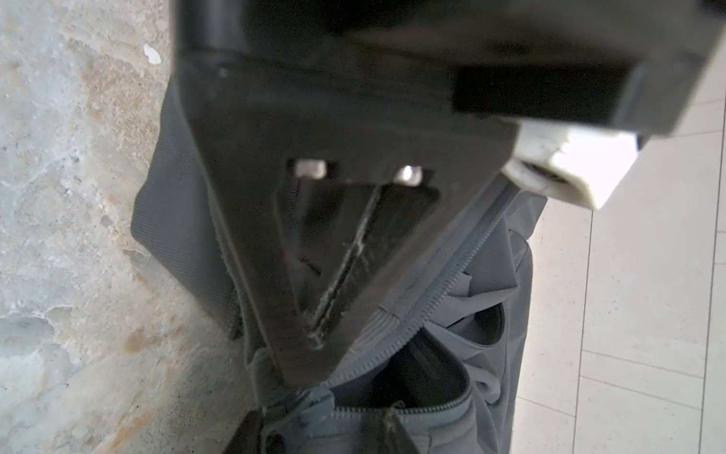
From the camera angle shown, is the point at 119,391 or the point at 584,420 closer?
the point at 119,391

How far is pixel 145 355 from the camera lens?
0.153 metres

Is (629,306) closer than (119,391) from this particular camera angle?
No

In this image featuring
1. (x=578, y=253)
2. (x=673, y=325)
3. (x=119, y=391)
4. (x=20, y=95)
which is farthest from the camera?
(x=578, y=253)

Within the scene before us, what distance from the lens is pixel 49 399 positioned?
0.406 feet

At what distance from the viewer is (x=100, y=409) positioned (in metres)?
0.138

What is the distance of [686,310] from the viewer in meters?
0.478

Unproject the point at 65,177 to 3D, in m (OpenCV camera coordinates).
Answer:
(-0.136, -0.021, 0.130)

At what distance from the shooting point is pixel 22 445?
0.116 metres

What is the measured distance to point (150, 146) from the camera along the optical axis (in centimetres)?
15.7

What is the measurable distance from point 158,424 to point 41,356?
6.7cm

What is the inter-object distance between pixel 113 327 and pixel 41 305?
3.1 cm

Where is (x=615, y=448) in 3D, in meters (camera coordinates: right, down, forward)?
(0.353, 0.295, 0.508)

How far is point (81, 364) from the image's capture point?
13.3 centimetres

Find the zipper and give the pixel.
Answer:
[447, 280]

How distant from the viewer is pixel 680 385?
47.6 centimetres

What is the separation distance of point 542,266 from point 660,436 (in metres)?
0.242

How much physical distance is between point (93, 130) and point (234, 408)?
0.165 meters
